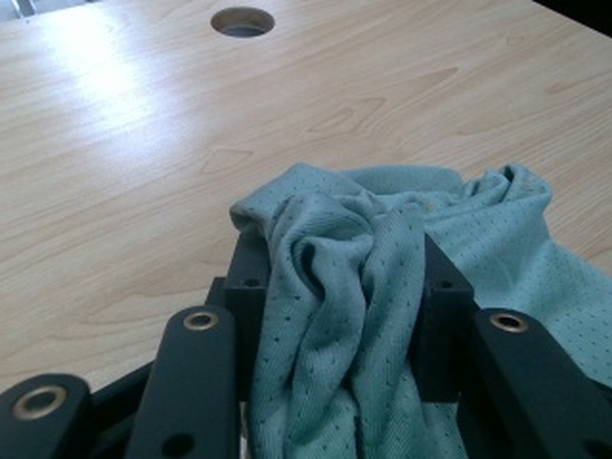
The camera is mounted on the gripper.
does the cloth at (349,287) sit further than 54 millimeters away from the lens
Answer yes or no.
Yes
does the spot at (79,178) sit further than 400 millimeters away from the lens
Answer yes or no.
No
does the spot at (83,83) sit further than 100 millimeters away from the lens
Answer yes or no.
Yes
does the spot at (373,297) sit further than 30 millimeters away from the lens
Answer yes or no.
Yes
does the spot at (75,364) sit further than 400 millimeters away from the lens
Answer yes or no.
No
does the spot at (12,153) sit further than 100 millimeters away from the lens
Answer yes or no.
Yes
